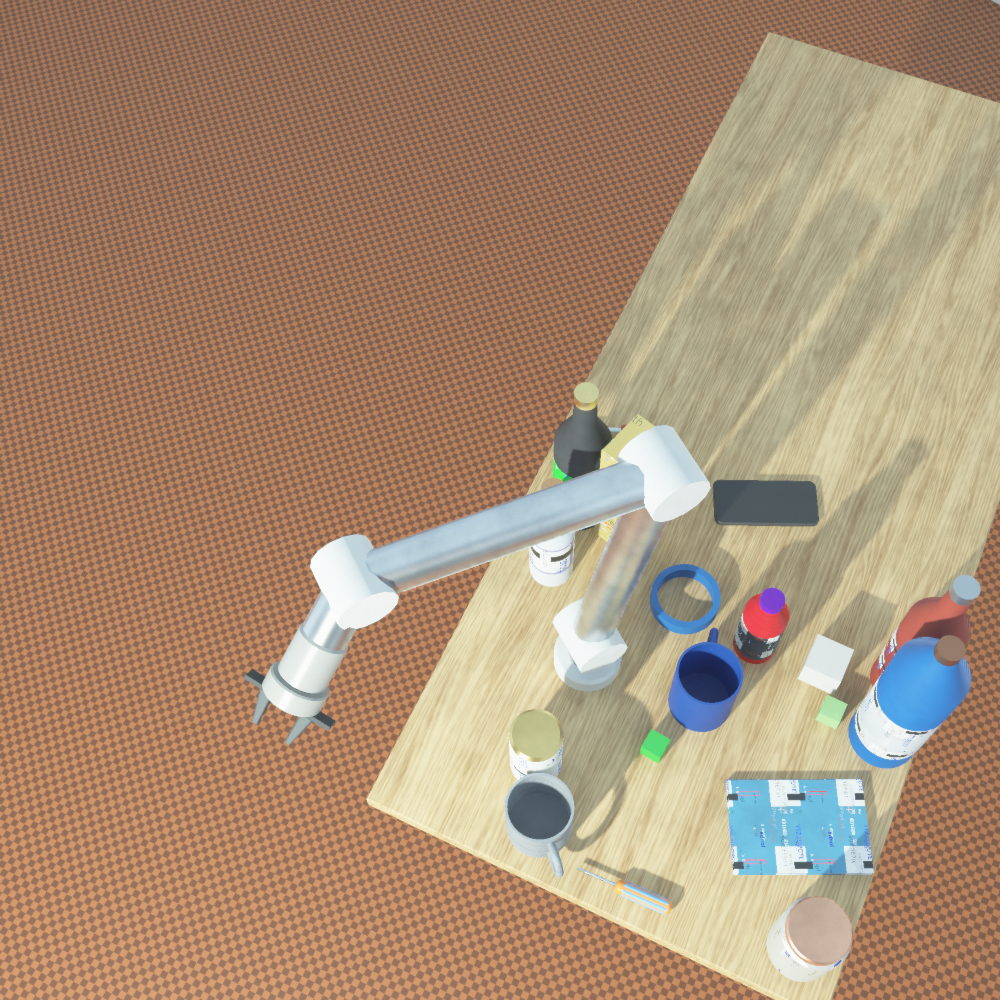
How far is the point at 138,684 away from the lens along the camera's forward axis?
269.3cm

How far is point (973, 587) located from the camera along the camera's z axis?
4.722ft

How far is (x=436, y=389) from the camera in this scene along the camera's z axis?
301.3 centimetres

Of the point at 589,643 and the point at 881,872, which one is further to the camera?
the point at 881,872

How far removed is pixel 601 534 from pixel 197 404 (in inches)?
58.97

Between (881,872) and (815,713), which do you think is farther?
(881,872)

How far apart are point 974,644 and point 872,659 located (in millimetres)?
1093

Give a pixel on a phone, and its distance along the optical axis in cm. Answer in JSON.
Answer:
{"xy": [765, 503], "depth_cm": 182.2}

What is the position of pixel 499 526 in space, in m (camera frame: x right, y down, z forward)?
(-0.001, 0.027, 1.318)

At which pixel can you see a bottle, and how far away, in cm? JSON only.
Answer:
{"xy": [761, 626], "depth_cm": 162.1}

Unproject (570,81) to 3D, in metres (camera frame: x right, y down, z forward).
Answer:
(0.188, -1.118, 3.455)

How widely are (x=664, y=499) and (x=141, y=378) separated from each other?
6.706 ft

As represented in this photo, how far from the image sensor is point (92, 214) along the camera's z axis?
10.765 ft

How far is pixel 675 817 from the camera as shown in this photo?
1.63 meters

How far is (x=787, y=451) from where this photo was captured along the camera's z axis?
6.135 feet

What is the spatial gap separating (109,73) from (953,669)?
2935 millimetres

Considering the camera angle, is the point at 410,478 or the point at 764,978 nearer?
the point at 764,978

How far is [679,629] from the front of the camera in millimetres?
1730

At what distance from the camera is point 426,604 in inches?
108.74
